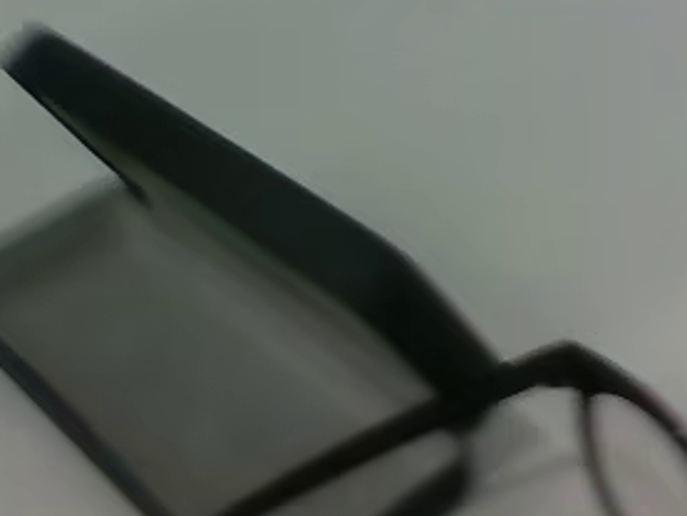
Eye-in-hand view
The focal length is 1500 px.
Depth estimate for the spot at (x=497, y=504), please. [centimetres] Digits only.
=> 36.5
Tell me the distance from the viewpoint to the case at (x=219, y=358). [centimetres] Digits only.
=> 40.5
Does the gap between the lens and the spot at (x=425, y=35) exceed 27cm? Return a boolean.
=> true
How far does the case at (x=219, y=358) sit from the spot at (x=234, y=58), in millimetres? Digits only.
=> 159
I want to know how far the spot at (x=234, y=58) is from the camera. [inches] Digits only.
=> 20.9
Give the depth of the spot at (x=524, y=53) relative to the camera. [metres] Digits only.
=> 0.507
